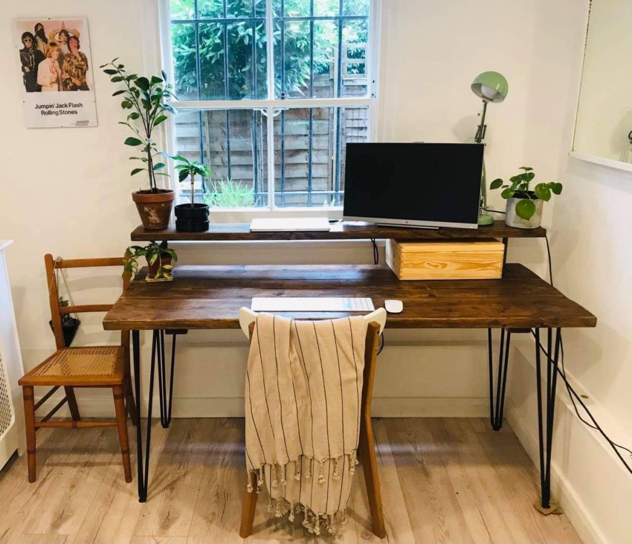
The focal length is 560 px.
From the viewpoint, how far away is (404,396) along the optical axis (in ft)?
8.66

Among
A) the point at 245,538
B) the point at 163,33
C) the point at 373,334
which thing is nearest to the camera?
the point at 373,334

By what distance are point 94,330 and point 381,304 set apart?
1414 millimetres

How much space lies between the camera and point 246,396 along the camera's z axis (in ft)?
5.68

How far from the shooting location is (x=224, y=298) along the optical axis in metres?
1.96

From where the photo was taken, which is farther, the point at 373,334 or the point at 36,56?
the point at 36,56

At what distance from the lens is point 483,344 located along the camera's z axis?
2.58 metres

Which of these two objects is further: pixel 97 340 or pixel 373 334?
pixel 97 340

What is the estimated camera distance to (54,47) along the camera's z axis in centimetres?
220

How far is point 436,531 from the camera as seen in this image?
6.39 feet

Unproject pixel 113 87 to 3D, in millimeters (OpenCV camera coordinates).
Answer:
(-815, -746, 2248)

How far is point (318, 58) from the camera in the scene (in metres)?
2.34

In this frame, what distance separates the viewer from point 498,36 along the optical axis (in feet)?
7.28

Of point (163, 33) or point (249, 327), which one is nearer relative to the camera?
point (249, 327)

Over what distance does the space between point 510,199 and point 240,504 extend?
5.06ft

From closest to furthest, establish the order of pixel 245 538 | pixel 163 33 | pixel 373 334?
pixel 373 334, pixel 245 538, pixel 163 33

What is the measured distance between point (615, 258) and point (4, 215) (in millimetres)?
2413

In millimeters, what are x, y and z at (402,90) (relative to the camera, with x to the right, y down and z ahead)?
(353, -738, 2271)

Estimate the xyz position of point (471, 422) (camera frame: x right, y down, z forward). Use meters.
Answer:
(0.73, 0.71, 2.62)

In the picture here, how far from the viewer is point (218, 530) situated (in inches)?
76.7

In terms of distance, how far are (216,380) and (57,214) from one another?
1011 mm

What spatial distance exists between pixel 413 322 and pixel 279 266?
0.76 m

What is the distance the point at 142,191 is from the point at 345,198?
2.67 ft
